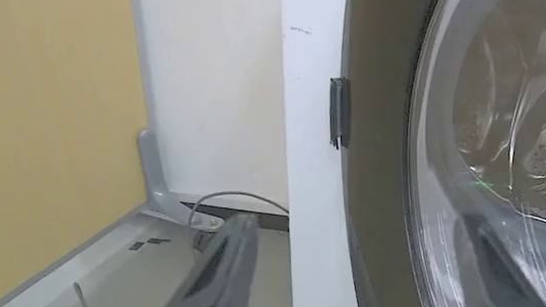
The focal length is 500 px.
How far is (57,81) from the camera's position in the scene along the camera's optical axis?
3.187ft

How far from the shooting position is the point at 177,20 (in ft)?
3.637

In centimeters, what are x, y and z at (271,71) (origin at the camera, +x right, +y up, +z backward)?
(-0.2, 16.6, -106.4)

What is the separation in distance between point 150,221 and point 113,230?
0.375ft

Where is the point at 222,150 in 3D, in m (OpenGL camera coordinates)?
(-0.117, 0.002, -1.193)

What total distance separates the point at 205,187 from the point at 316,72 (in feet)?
2.700

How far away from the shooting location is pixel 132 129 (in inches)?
45.57

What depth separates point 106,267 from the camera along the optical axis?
3.700ft

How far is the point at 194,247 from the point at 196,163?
203 millimetres

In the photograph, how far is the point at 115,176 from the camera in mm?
1129

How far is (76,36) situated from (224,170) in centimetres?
40.9

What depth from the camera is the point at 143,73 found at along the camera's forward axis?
1.167 metres

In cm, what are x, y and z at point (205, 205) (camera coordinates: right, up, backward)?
(-16.4, -13.2, -126.0)

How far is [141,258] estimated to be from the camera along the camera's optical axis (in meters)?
1.154

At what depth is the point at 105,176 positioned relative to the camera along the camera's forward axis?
1.102 m

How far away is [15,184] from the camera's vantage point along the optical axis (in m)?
0.920

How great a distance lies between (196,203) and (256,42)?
1.436 feet

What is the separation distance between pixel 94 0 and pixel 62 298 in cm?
57.8
